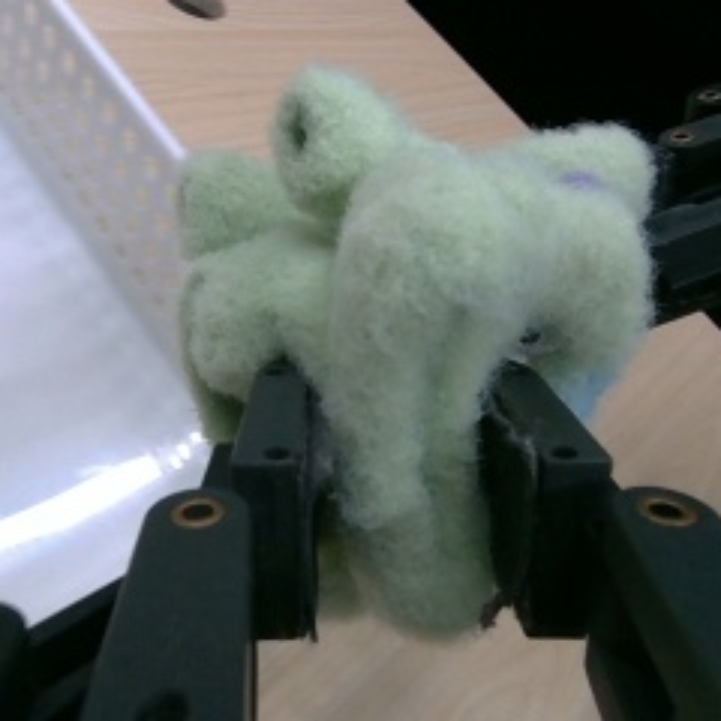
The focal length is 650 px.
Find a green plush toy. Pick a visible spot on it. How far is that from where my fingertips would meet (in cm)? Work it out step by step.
Where the fingertips would meet: at (398, 398), depth ≈ 11.2 cm
Green plush toy: at (407, 259), depth ≈ 7.5 cm
Forward = object depth − fingertip depth = 7.5 − 11.2 = -3.7 cm
Right of the fingertips ≈ -0.3 cm
Down from the fingertips ≈ -1.8 cm
Distance = √(forward² + right² + down²) = √((-3.7)² + (-0.3)² + (-1.8)²) = 4.1 cm
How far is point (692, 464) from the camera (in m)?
0.411
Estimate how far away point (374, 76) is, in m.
0.531
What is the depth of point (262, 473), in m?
0.072
